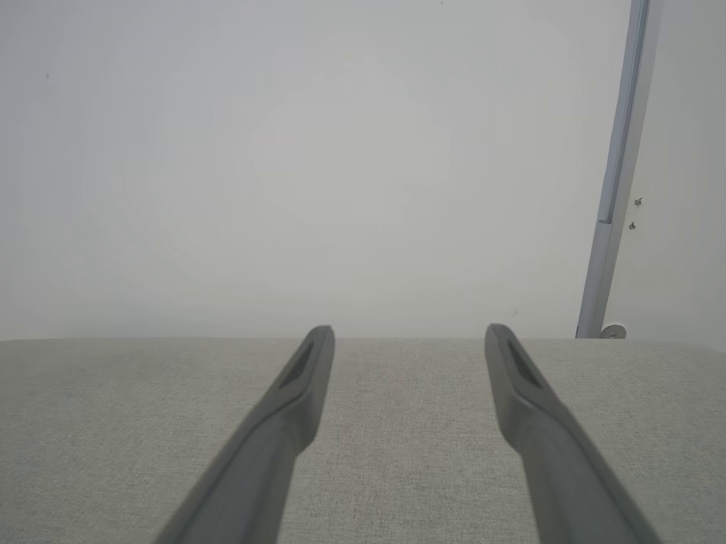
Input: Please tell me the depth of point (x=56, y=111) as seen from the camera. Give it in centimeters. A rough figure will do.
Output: Roughly 57 cm
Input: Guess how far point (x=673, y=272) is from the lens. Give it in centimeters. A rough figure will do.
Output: Roughly 57 cm
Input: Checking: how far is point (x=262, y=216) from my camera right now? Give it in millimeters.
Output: Roughly 582 mm
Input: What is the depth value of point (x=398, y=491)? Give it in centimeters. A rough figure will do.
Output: Roughly 26 cm
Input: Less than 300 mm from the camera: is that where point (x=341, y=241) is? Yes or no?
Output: No
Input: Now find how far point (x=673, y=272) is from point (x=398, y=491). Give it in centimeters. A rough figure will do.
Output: Roughly 60 cm
